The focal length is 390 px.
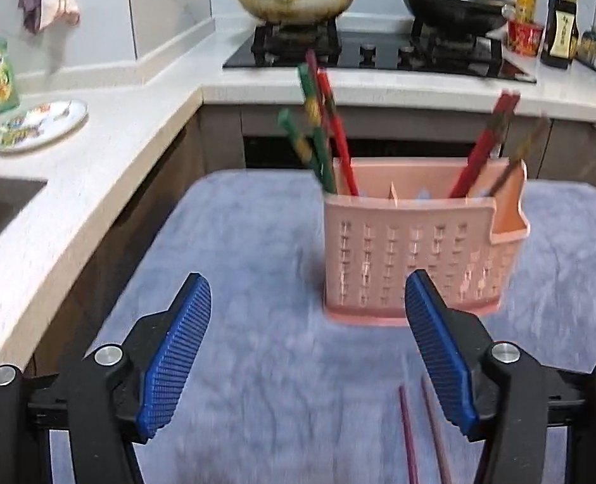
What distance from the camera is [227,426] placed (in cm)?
29.5

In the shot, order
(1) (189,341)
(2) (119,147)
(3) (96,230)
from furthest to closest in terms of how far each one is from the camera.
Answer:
(2) (119,147), (3) (96,230), (1) (189,341)

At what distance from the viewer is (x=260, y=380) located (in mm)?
330

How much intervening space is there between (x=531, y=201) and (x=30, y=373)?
2.146 ft

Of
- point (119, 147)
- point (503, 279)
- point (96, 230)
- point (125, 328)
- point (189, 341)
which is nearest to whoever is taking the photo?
point (189, 341)

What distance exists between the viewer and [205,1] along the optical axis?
105.8 cm

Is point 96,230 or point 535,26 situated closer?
point 96,230

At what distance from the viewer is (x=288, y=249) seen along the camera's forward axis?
458mm

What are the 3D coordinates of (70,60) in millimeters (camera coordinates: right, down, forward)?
(-526, -388, 706)

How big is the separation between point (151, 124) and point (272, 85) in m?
0.26

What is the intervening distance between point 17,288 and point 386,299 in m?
0.35

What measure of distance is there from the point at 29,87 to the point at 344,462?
99.4 cm

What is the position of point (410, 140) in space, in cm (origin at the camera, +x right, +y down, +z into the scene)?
(24.2, -21.1, 78.8)

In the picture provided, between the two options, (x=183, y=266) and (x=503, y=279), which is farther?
(x=183, y=266)

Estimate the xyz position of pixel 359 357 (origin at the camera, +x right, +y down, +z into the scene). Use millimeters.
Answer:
(55, 107, 344)

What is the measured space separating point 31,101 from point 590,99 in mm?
1350

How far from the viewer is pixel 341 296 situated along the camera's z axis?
358 mm

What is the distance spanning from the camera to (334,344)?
14.01 inches

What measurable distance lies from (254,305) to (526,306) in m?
0.29

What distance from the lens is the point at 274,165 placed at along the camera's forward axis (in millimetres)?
858

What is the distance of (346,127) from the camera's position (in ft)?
2.55

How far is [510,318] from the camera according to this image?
0.35 metres

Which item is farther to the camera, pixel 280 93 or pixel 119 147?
pixel 280 93
